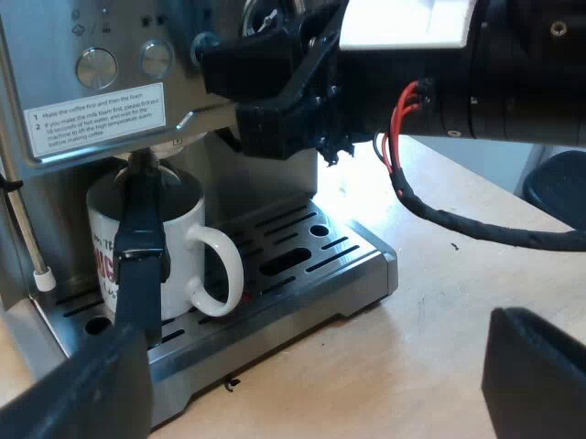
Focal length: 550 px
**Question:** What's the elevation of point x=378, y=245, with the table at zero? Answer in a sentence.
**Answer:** Its height is 2.2 inches.

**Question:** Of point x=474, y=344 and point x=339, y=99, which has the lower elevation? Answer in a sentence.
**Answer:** It's point x=474, y=344.

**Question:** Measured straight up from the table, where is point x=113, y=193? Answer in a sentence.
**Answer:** Its height is 5.9 inches.

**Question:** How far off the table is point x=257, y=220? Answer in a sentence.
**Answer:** Its height is 2.2 inches.

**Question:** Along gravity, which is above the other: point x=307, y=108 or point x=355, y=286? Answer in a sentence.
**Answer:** Point x=307, y=108 is higher.

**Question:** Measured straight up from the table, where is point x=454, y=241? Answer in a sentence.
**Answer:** Its height is 0.0 inches.

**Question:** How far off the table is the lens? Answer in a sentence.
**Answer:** It's 14.9 inches up.

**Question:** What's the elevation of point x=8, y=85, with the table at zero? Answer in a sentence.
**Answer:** Its height is 10.7 inches.

